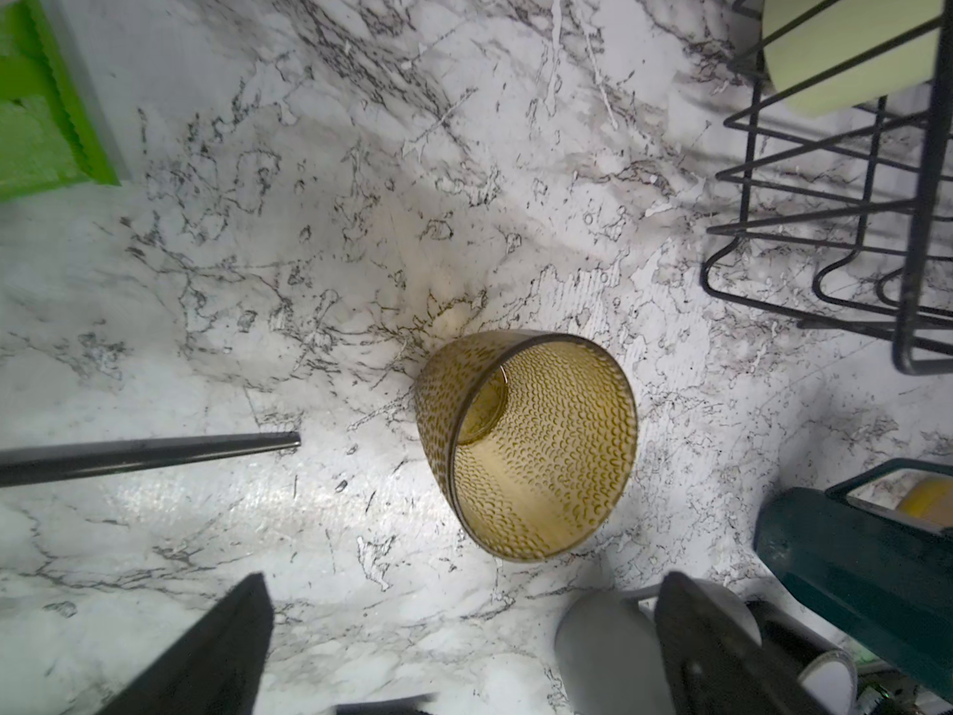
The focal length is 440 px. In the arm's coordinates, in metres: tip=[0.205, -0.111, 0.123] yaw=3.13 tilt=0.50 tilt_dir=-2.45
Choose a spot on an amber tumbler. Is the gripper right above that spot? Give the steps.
Amber tumbler: at (526, 407)
Where the gripper would land: (358, 432)
Error right in the picture ≈ 0.077 m
Error up in the picture ≈ 0.008 m
Picture right, in the arm's axes = (cos(yaw), sin(yaw)) = (cos(3.13), sin(3.13)) = (-1.000, 0.012)
Picture up, in the arm's axes = (-sin(yaw), cos(yaw)) = (-0.012, -1.000)
Move = error right · picture right + error up · picture up = 0.077 · (-1.000, 0.012) + 0.008 · (-0.012, -1.000) = (-0.077, -0.007) m
Target = tip + move = (0.205, -0.111) + (-0.077, -0.007) = (0.128, -0.118) m
Length of the move = √((-0.077)² + (-0.007)²) = 0.077 m
Lined up (within 0.02 m)? 0.077 ≥ 0.02, so no
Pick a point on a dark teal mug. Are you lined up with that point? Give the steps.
Dark teal mug: at (925, 591)
Where the gripper would land: (358, 432)
Error right in the picture ≈ 0.277 m
Error up in the picture ≈ -0.089 m
Picture right, in the arm's axes = (cos(yaw), sin(yaw)) = (cos(3.13), sin(3.13)) = (-1.000, 0.012)
Picture up, in the arm's axes = (-sin(yaw), cos(yaw)) = (-0.012, -1.000)
Move = error right · picture right + error up · picture up = 0.277 · (-1.000, 0.012) + (-0.089) · (-0.012, -1.000) = (-0.276, 0.092) m
Target = tip + move = (0.205, -0.111) + (-0.276, 0.092) = (-0.071, -0.019) m
Length of the move = √((-0.276)² + 0.092²) = 0.291 m
Lined up (within 0.02 m)? 0.291 ≥ 0.02, so no
